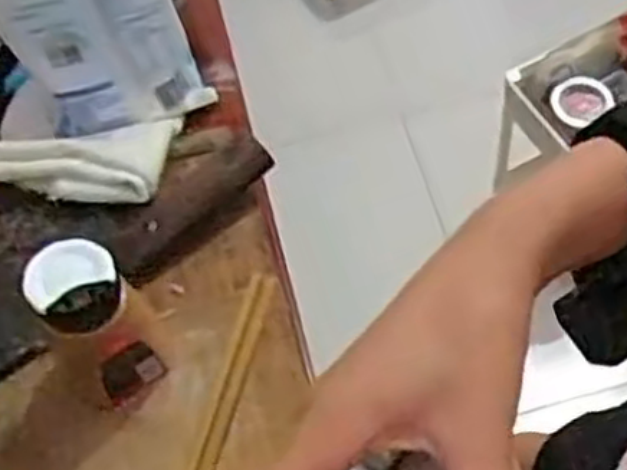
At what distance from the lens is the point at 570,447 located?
2.395 ft

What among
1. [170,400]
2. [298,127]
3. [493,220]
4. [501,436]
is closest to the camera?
[501,436]

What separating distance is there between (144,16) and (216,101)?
0.09 meters

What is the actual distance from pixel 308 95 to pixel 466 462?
1.58m

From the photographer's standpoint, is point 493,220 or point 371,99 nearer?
point 493,220

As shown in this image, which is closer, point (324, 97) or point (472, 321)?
point (472, 321)

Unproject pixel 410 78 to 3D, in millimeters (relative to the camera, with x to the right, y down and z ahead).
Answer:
(194, -306, 1920)

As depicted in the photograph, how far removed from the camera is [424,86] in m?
1.94

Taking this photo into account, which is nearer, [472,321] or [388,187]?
[472,321]

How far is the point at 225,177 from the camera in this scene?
2.103 feet

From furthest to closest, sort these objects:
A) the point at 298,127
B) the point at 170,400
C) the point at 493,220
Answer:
1. the point at 298,127
2. the point at 170,400
3. the point at 493,220

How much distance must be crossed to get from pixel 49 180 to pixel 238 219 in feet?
0.40

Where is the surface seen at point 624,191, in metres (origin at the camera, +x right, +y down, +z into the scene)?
(0.108, -0.015, 0.326)

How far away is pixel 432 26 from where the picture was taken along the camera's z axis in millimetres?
1927

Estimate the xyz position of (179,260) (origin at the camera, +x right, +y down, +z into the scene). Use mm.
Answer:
(-86, 18, 636)

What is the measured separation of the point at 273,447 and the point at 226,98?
11.60 inches

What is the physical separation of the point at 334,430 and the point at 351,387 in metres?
0.01

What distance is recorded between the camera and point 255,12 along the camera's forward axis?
6.054 feet

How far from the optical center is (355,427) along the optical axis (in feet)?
0.96

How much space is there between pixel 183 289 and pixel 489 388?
0.36 meters

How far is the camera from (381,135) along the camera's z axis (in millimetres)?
1907

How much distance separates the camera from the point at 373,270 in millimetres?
2010

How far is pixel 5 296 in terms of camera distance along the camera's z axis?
0.61 meters
